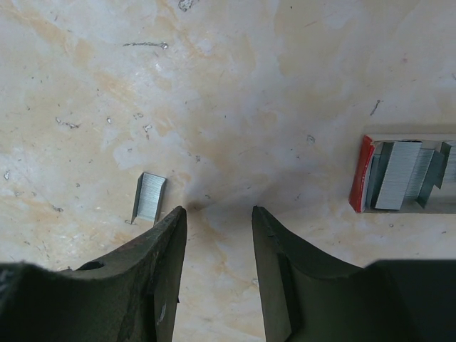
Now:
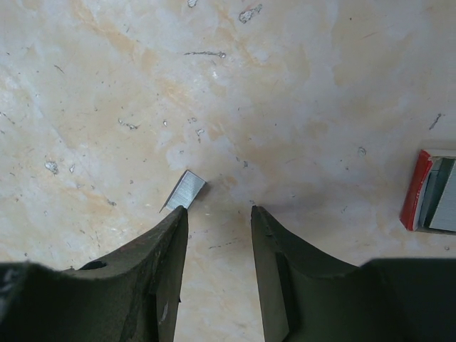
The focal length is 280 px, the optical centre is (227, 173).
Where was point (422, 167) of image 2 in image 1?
[366, 152]
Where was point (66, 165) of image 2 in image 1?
[1, 172]
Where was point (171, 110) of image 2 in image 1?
[114, 106]
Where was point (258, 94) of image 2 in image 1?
[205, 86]
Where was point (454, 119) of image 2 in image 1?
[391, 105]
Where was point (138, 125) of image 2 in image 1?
[79, 123]
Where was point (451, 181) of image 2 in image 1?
[391, 163]
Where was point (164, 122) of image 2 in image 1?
[107, 120]
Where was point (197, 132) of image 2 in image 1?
[145, 128]
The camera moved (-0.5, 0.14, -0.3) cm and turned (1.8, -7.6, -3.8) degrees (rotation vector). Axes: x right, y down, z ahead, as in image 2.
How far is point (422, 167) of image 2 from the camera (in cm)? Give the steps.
Same point in image 1: (366, 152)
Lens distortion: small
Corrected for the turn = (366, 152) rotated by (-1.8, 7.6, 3.8) degrees = (417, 171)
Shift in x = 417 - 422 = -5 px, too small to triangulate
Depth: about 11.9 cm
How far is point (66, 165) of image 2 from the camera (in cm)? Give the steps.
Same point in image 1: (1, 172)
Lens distortion: small
Corrected for the turn = (1, 172) rotated by (-1.8, 7.6, 3.8) degrees = (57, 168)
Shift in x = 57 - 66 = -9 px, too small to triangulate
Depth: about 17.0 cm
